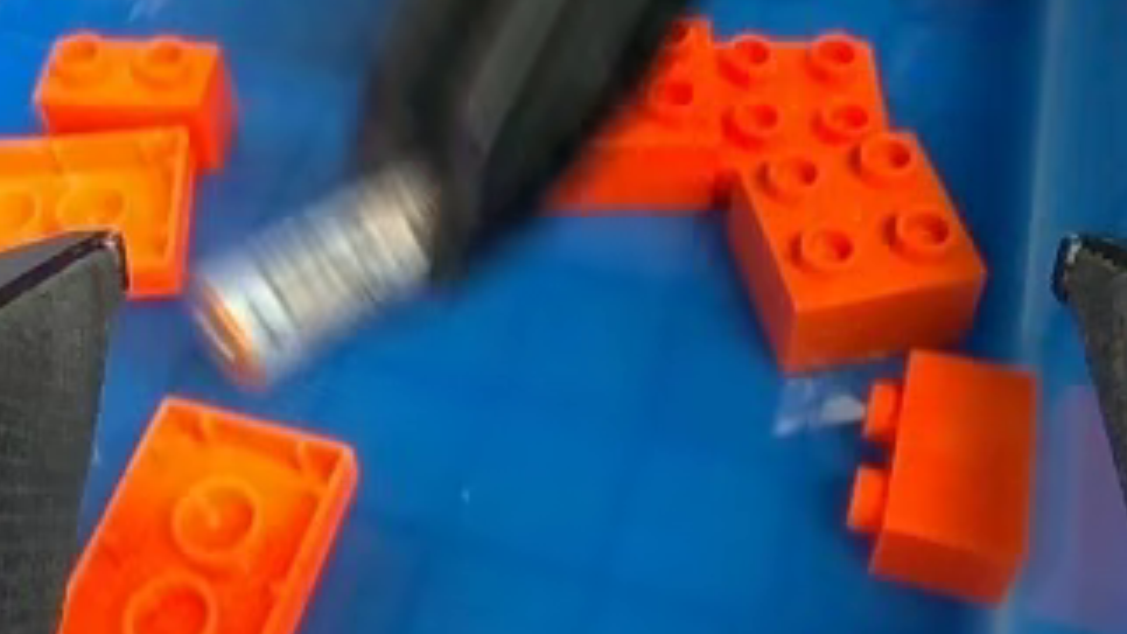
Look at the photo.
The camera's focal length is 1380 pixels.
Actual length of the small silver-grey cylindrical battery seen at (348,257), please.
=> 1.3 inches
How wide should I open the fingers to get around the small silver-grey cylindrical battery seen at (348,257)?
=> 0.6 inches
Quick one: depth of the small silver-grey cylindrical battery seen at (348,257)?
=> 7.0 inches
